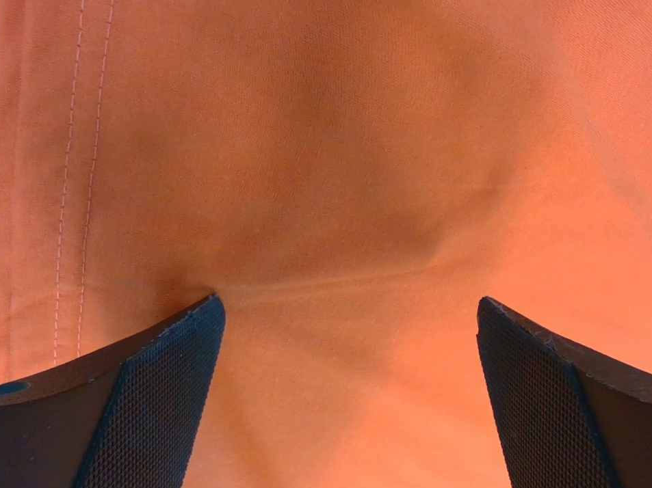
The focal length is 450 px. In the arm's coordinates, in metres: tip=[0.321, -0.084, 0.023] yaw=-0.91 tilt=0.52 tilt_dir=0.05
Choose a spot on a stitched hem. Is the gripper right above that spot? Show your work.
Stitched hem: pixel (76, 154)
Going straight down, the gripper lands at: (336, 287)
Gap right in the image ≈ -0.072 m
Gap up in the image ≈ 0.054 m
Image right, in the arm's axes = (cos(yaw), sin(yaw)) = (cos(-0.91), sin(-0.91)) = (0.614, -0.790)
Image up, in the arm's axes = (-sin(yaw), cos(yaw)) = (0.790, 0.614)
Move = gap right · image right + gap up · image up = -0.072 · (0.614, -0.790) + 0.054 · (0.790, 0.614) = (-0.002, 0.090) m
New position = tip + move = (0.321, -0.084) + (-0.002, 0.090) = (0.319, 0.006) m
Distance to move = √((-0.002)² + 0.090²) = 0.090 m
Lined up (within 0.02 m)? 0.090 ≥ 0.02, so no
